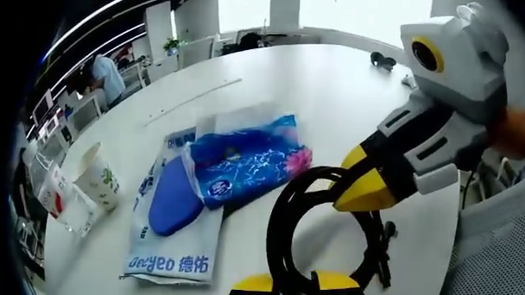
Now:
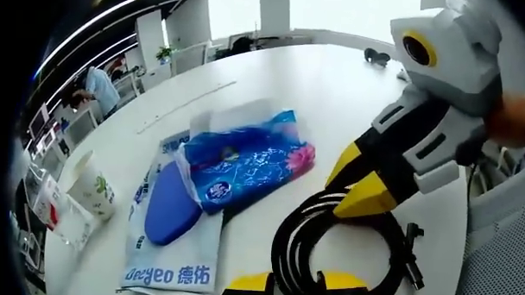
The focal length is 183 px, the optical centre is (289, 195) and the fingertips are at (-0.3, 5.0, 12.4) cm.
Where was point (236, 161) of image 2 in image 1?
[237, 161]
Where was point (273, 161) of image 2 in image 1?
[272, 163]
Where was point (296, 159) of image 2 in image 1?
[294, 161]
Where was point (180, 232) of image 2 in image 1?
[182, 224]
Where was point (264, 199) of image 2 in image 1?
[262, 198]
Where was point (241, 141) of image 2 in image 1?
[243, 143]
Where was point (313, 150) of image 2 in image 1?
[310, 154]
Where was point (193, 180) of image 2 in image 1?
[197, 177]
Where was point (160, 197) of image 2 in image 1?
[164, 190]
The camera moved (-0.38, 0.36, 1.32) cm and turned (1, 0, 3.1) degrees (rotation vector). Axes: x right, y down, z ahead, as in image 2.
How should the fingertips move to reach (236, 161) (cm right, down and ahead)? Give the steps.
Match in image 1: (237, 161)
Lens distortion: small
Without the rotation = (237, 161) rotated by (-1, 0, -3.1) degrees = (235, 167)
Disparity in y = 167 - 161 = 6 px, too small to triangulate
Depth ≈ 17.6 cm
Right of the camera ≈ -5.4 cm
Down from the camera ≈ -3.4 cm
Offset = (right, down, depth) - fingertips = (-5.4, -3.4, 17.6) - (-0.3, 5.0, 12.4) = (-5.1, -8.4, 5.2) cm
If I closed now, would that point be between the fingertips? no
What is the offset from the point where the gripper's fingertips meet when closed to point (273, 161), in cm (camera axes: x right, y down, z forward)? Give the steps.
Match in image 1: (272, 163)
Lens distortion: small
Without the rotation = (272, 163) rotated by (-1, 0, -3.1) degrees = (270, 167)
Disparity in y = 167 - 161 = 6 px, too small to triangulate
Depth ≈ 18.7 cm
Right of the camera = (x - centre x) × depth / focal length = (273 - 289) × 18.7 / 183 = -1.6 cm
Down from the camera = (y - centre y) × depth / focal length = (161 - 195) × 18.7 / 183 = -3.5 cm
Offset = (right, down, depth) - fingertips = (-1.6, -3.5, 18.7) - (-0.3, 5.0, 12.4) = (-1.3, -8.5, 6.3) cm
If I closed now, would that point be between the fingertips? no
